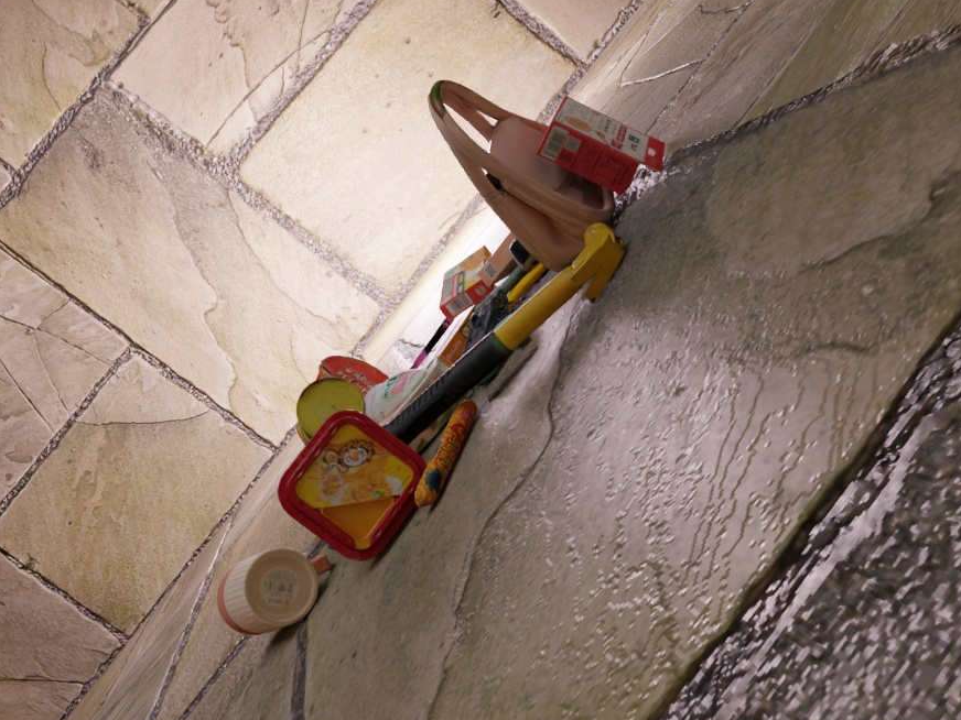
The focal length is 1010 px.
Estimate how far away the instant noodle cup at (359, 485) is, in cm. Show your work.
Edges: (390, 432), (314, 534)
Actual size: about 12.2 cm
Size in pixels = sqrt((390 - 314)^2 + (534 - 432)^2) = 127 px
Depth = focal length * actual size / size in pixels = 1010 * 12.2 / 127 = 97.0 cm
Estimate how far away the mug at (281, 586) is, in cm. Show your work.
Edges: (217, 606), (331, 566)
Actual size: about 12.8 cm
Size in pixels = sqrt((331 - 217)^2 + (606 - 566)^2) = 121 px
Depth = focal length * actual size / size in pixels = 1010 * 12.8 / 121 = 106.8 cm
